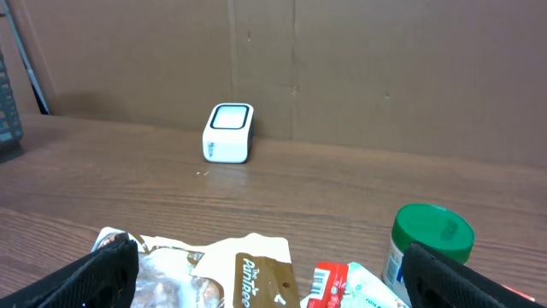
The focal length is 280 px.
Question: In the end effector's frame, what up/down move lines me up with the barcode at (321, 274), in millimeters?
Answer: Down: 151 millimeters.

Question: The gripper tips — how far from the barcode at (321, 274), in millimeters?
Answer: 203 millimeters.

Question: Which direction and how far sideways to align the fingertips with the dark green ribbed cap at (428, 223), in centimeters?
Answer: Right: 14.6 centimeters.

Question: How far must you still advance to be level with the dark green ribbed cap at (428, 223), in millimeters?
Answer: 135 millimeters.

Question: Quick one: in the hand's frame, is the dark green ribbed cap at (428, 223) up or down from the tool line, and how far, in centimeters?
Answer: Down: 9.5 centimeters.

